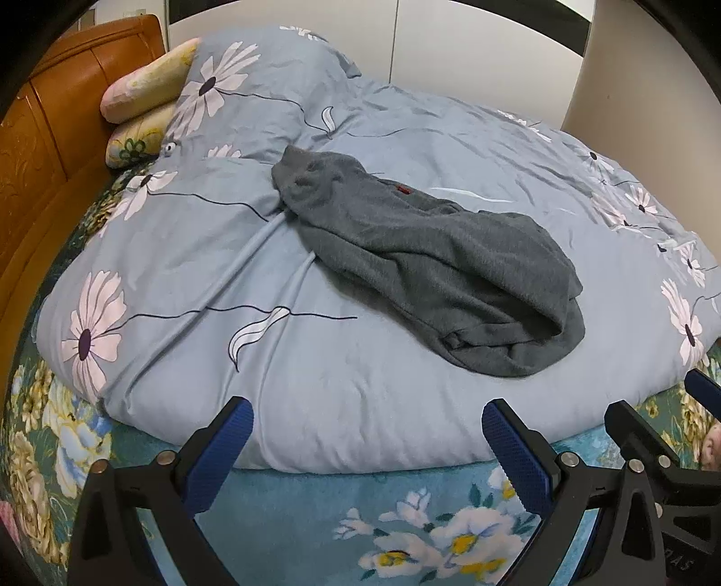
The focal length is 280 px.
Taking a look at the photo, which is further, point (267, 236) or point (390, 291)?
point (267, 236)

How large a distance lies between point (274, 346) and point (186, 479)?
0.553 ft

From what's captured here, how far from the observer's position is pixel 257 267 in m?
0.266

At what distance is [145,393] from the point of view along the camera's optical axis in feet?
0.590

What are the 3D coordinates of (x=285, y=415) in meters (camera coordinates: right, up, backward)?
(-0.060, -0.073, -0.195)

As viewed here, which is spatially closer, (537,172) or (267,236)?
(267,236)

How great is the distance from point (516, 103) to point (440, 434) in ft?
5.011

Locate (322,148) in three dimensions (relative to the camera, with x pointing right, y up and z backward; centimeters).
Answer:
(-7.9, 31.7, -44.7)

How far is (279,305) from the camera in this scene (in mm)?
244

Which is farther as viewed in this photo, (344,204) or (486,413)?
(344,204)

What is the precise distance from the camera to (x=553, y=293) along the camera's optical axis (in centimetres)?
21.2

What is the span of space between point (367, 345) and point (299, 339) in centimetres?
5.7

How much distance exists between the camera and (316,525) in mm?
191

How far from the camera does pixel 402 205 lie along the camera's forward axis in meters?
0.312

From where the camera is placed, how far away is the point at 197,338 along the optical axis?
213mm

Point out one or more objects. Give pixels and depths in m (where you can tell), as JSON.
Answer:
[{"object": "pale blue flowered quilt", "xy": [315, 360], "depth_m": 0.221}, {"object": "dark grey knit garment", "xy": [428, 261], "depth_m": 0.227}, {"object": "wooden headboard", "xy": [58, 112]}, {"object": "teal flowered bedsheet", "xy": [293, 518], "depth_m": 0.193}]

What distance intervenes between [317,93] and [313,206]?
0.339 metres

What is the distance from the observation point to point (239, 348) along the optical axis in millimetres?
213
